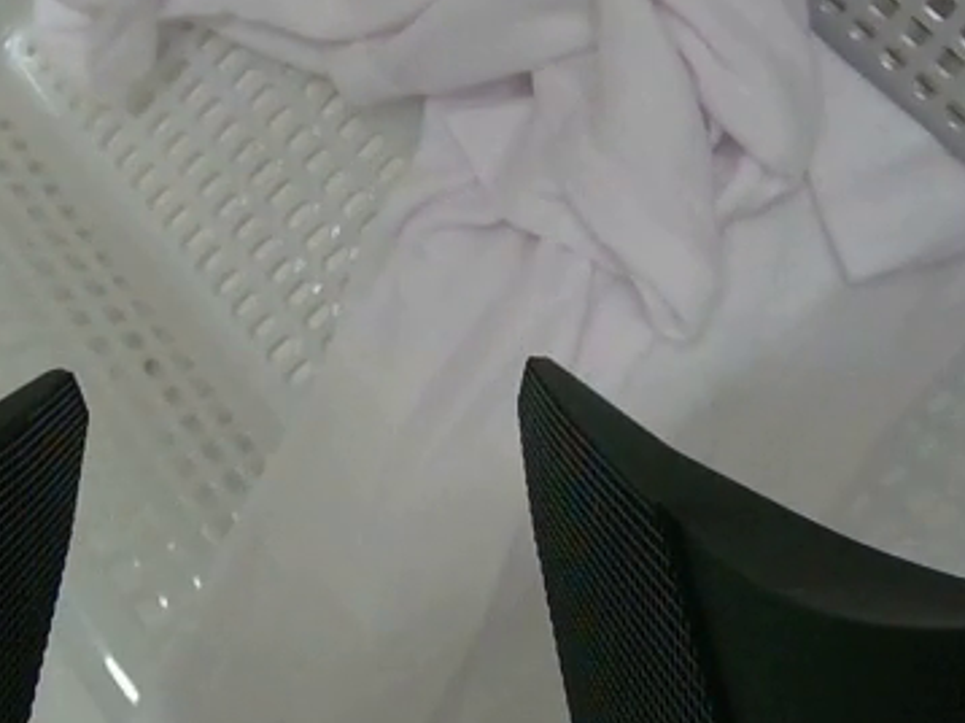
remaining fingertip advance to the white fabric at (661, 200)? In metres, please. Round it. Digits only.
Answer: 0.11
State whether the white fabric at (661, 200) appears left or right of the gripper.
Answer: right
